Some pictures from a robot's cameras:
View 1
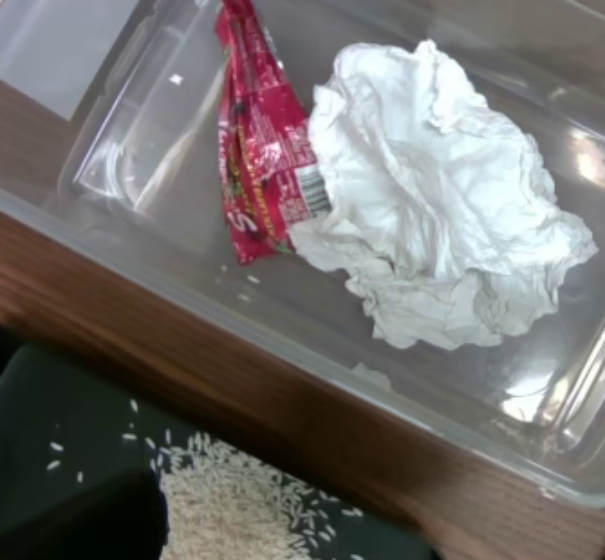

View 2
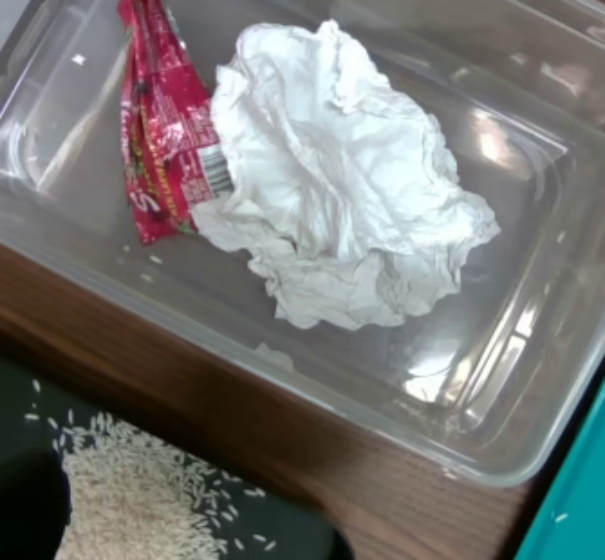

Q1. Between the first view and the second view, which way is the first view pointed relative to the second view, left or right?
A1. Left.

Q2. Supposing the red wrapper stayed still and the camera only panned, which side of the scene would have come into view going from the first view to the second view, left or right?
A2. Right.

